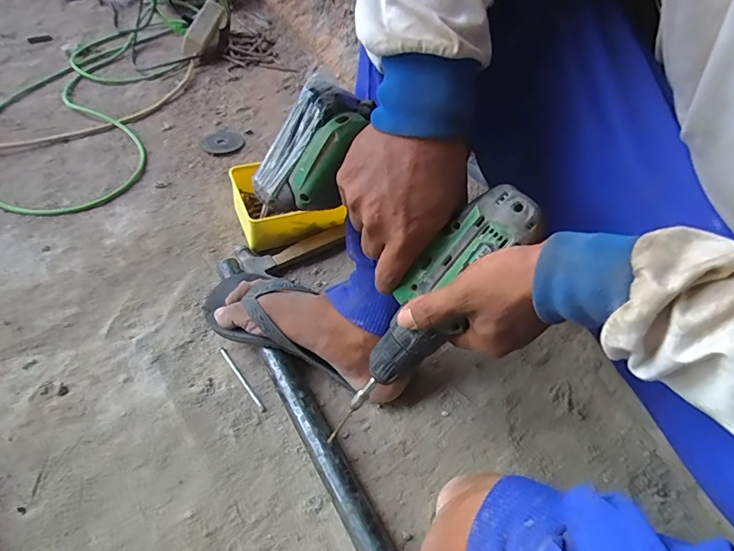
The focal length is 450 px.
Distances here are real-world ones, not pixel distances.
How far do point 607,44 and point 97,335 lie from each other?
0.606 meters

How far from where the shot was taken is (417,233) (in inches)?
13.19

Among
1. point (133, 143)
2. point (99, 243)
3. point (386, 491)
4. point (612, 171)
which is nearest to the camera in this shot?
point (612, 171)

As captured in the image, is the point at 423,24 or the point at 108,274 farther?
the point at 108,274

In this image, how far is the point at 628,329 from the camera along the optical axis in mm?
247

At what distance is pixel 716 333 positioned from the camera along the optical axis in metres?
0.231

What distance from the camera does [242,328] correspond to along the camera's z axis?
0.510 m

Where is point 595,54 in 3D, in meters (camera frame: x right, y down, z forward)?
(0.175, -0.170, 0.347)

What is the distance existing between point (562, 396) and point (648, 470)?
107 millimetres

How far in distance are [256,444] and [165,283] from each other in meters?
0.262

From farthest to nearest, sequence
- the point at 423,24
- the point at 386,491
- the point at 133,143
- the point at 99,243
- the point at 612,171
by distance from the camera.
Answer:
the point at 133,143 > the point at 99,243 > the point at 386,491 > the point at 612,171 > the point at 423,24

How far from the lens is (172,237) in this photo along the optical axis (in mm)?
649

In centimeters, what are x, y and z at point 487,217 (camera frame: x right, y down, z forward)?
(8.7, -4.2, 32.6)

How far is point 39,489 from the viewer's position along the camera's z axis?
0.437 meters

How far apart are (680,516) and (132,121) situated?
98.1cm

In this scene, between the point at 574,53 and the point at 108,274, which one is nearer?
the point at 574,53

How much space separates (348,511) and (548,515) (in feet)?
0.591

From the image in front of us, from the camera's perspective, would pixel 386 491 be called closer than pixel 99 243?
Yes

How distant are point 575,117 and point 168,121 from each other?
2.418ft

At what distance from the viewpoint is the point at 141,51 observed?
3.246ft

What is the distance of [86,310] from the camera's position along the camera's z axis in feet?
1.862

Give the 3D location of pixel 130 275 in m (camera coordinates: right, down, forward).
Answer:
(-0.325, -0.001, 0.608)

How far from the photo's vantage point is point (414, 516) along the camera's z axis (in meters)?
0.449
